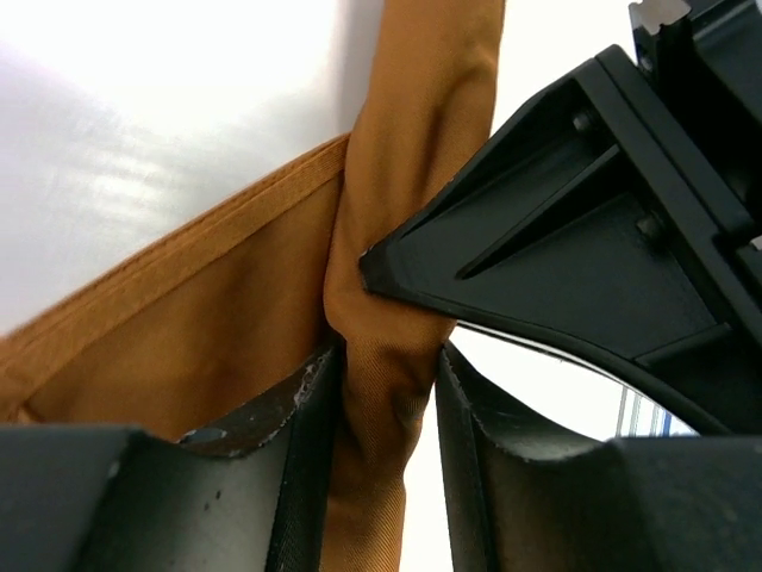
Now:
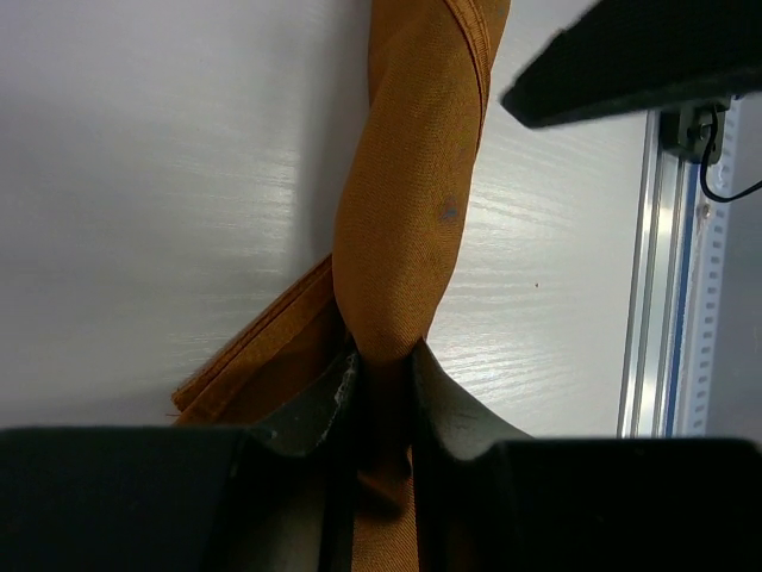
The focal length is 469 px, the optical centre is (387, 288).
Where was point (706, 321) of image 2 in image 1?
hidden
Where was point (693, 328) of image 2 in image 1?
hidden
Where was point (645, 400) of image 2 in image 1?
hidden
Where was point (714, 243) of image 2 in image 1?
hidden
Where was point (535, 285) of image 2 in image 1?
hidden
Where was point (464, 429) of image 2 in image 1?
on the gripper
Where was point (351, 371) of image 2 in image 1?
on the gripper
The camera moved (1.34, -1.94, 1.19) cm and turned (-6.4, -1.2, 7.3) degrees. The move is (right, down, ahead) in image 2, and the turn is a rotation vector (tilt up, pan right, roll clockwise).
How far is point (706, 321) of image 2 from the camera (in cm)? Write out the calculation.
Same point in image 1: hidden, so can't triangulate
Estimated depth ~ 33.7 cm
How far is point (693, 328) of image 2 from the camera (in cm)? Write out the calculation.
Same point in image 1: hidden, so can't triangulate
Estimated depth ~ 32.2 cm
